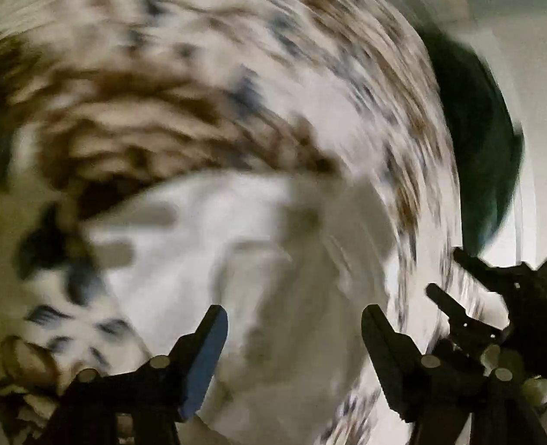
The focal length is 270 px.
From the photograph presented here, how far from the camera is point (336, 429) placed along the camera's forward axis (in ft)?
0.97

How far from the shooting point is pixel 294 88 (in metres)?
0.28

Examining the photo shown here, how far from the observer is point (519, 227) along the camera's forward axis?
119.4 centimetres

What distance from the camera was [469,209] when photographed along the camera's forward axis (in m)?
0.89

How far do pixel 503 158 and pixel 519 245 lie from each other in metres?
0.88

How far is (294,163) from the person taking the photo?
0.27m

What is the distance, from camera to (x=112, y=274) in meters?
0.16

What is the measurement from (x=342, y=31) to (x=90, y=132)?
0.43m

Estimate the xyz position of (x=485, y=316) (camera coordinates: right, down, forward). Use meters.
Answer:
(1.787, 0.776, 1.627)

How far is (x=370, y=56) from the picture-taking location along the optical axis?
43.0cm

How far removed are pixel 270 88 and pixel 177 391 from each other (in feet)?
0.90

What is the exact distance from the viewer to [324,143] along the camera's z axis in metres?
0.31

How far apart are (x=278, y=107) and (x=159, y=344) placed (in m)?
0.25

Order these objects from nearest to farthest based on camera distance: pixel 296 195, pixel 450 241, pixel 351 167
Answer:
pixel 296 195
pixel 351 167
pixel 450 241

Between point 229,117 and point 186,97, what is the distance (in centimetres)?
4.5

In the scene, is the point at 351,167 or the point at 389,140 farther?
the point at 389,140

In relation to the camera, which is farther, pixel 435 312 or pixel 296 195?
pixel 435 312

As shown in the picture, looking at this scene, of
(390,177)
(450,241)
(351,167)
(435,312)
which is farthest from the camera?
(450,241)

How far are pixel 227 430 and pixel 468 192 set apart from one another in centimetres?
112.5

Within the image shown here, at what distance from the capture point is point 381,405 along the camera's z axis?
39.2cm

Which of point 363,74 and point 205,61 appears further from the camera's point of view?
point 363,74

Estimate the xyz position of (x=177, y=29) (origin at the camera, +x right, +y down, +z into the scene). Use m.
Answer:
(-0.092, -0.179, 0.187)

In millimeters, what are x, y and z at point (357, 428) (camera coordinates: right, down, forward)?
(138, 350, 337)
